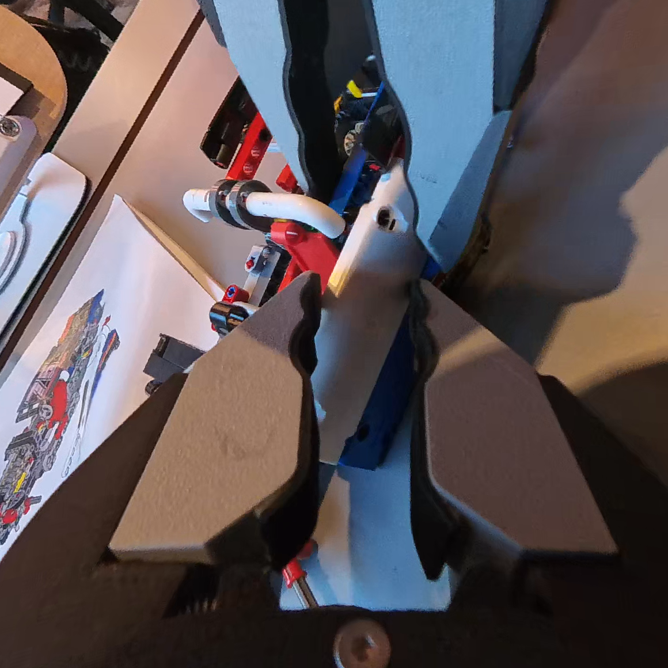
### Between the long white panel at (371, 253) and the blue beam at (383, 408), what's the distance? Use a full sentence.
The vector from the long white panel at (371, 253) to the blue beam at (383, 408) has a length of 54 mm.

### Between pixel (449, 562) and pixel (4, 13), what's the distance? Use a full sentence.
The vector from pixel (449, 562) to pixel (4, 13) has a length of 444 mm.

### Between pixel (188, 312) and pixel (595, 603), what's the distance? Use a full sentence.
The vector from pixel (188, 312) to pixel (595, 603) has a length of 240 mm.

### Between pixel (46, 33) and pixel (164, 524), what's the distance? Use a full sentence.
The vector from pixel (46, 33) to pixel (164, 524) has a length of 2231 mm.

